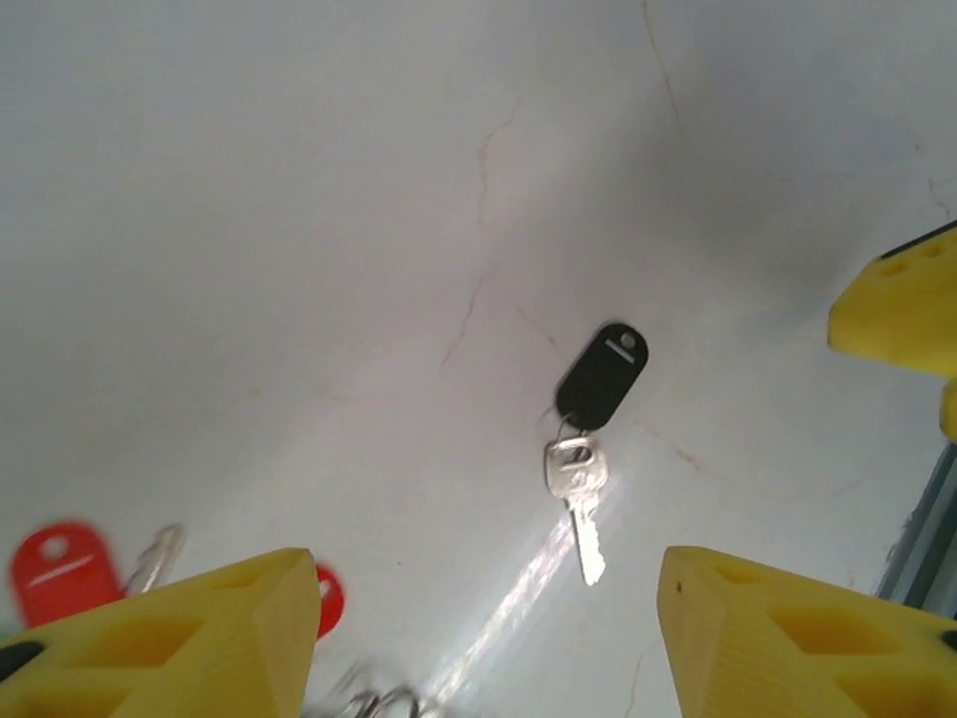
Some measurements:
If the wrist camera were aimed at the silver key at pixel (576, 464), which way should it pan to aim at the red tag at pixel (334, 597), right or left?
Left.
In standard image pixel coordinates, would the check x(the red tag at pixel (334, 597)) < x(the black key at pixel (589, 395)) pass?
Yes.
